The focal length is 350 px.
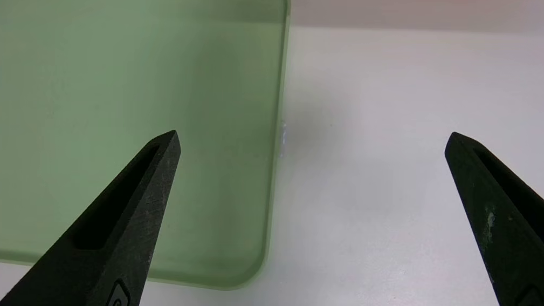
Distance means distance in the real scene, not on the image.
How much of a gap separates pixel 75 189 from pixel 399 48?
1.005 feet

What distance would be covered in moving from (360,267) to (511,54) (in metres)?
0.215

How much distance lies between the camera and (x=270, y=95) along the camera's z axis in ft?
0.986

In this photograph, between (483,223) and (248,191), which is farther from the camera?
(248,191)

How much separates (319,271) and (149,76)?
223 mm

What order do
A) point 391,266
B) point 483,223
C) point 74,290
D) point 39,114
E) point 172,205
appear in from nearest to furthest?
1. point 74,290
2. point 483,223
3. point 391,266
4. point 172,205
5. point 39,114

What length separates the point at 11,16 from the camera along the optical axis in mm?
338

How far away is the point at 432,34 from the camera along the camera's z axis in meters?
0.293

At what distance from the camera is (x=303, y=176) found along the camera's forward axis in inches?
11.43

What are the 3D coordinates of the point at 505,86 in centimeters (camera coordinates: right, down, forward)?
(19.1, -5.5, 28.0)

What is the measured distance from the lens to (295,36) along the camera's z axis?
1.006ft

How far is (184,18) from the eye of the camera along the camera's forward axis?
1.045ft

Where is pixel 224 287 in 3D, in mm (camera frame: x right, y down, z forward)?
(-39, 111, 285)

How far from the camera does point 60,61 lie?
1.074ft

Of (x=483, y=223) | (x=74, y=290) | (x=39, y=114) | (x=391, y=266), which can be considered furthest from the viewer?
(x=39, y=114)

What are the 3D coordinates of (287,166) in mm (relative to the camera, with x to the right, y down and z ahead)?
(13, 11, 293)

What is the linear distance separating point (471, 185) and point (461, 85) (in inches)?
8.62

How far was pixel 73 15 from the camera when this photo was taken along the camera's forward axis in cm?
33.1

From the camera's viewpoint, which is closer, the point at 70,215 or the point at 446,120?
the point at 446,120

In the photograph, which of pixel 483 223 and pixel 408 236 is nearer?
pixel 483 223

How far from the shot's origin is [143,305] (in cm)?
29.3

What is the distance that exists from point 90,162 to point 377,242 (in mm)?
256

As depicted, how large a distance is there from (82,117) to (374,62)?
0.262 meters
